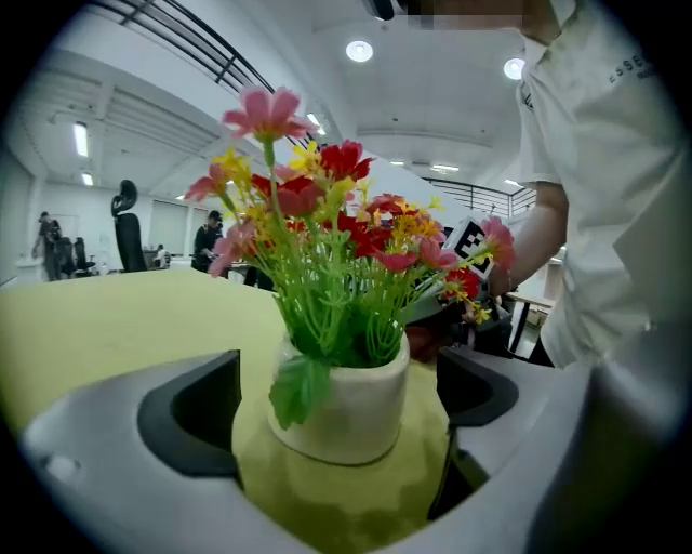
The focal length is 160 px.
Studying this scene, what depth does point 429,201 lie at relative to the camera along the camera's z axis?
127.86 inches

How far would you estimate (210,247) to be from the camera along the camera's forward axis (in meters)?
2.118

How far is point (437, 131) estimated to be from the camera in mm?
4327

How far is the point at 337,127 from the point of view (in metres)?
4.292

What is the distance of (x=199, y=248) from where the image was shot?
6.840ft

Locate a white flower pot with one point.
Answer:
[348, 420]

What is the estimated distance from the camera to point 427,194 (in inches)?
128.00

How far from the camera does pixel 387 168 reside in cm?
340.7

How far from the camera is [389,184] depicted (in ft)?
11.164

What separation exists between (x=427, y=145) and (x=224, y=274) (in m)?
7.722

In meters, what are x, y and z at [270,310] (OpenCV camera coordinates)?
(-0.171, 0.085, 0.352)

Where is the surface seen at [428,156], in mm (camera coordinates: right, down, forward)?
(3582, -5010, 5662)
